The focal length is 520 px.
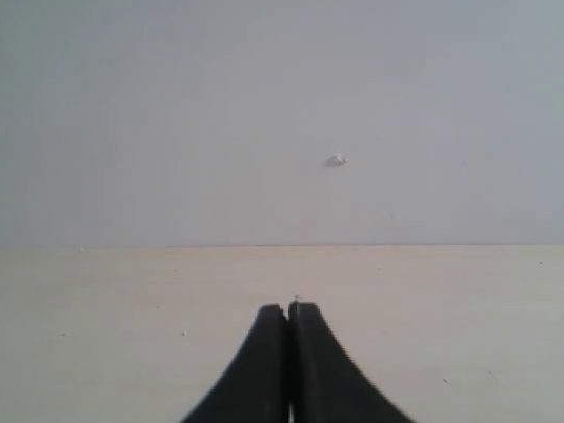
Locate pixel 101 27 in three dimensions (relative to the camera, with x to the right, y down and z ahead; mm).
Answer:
(-205, -209, 591)

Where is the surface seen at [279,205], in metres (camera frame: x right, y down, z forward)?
(-0.004, -0.008, 0.698)

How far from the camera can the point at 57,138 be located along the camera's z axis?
63.8cm

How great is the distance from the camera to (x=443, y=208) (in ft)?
2.367

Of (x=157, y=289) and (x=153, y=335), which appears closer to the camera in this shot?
(x=153, y=335)

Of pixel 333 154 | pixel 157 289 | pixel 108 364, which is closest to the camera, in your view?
pixel 108 364

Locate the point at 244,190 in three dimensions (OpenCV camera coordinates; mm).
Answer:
(-50, -27, 686)

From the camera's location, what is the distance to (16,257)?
66.5 centimetres

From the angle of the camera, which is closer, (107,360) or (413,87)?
(107,360)

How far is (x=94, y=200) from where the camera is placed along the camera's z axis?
67.5cm

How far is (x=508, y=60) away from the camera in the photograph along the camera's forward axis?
2.115ft

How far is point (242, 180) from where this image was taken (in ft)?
2.230

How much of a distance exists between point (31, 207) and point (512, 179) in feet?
2.101

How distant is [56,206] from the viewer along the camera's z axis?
0.673 m

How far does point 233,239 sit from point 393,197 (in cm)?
22.7

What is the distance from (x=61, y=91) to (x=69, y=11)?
0.092 m

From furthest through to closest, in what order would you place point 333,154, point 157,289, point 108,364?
point 333,154, point 157,289, point 108,364

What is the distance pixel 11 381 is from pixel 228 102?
37.6 centimetres

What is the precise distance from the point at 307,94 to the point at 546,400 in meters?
0.410

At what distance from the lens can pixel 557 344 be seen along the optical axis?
524 millimetres

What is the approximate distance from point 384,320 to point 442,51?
1.092 ft

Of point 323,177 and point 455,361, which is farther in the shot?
point 323,177

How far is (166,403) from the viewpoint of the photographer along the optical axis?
1.396 ft
